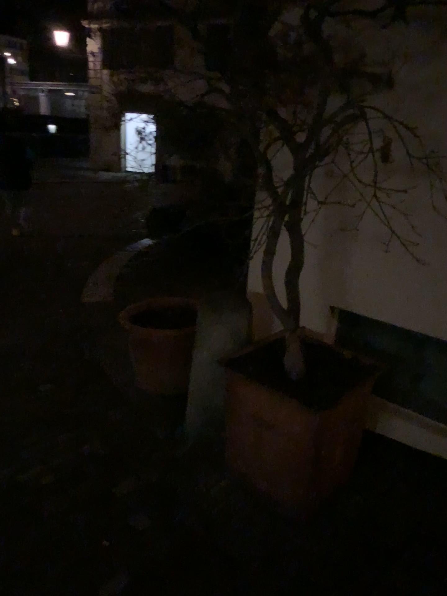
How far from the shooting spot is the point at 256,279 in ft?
8.46

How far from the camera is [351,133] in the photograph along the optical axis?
5.36 feet

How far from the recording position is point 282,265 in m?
2.55

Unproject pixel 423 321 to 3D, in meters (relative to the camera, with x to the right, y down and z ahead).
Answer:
(0.84, 0.13, 2.06)

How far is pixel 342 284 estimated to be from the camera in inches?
90.7

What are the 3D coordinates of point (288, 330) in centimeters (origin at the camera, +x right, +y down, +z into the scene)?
(25, 15, 188)

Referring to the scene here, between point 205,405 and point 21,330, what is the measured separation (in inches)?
85.3

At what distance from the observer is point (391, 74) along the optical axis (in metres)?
1.91

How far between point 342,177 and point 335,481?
1.30 meters

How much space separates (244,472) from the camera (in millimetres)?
2102

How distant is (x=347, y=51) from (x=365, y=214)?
0.62 meters

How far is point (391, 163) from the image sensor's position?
174cm

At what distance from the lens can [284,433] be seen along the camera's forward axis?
1.82m

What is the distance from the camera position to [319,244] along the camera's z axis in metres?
2.31

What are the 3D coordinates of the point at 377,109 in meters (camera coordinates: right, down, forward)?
(0.43, -0.50, 1.35)
